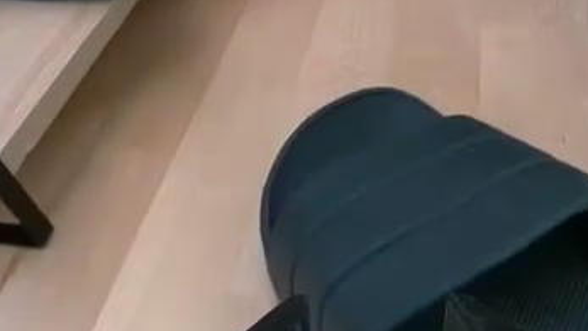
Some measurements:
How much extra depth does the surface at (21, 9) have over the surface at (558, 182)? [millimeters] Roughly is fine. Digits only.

149

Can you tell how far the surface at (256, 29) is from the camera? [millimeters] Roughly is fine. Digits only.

344

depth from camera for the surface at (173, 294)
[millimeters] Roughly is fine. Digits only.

214

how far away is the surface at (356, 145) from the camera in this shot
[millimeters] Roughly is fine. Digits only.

216

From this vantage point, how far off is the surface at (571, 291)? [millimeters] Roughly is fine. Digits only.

151

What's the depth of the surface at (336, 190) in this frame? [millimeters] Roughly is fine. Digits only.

173

